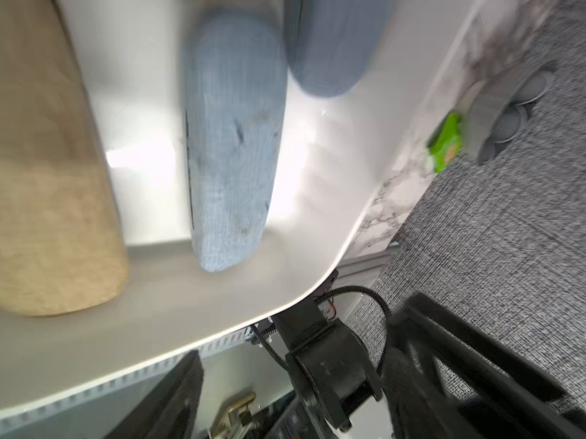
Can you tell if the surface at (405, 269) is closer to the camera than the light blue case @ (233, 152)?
no
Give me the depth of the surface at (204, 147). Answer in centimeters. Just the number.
13.1
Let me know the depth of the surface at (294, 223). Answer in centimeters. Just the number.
21.6
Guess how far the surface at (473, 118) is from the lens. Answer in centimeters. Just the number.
30.1
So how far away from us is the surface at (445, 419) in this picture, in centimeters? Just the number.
6.3
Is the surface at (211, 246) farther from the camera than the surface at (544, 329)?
no
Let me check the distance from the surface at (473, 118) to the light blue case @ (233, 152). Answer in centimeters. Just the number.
30.7
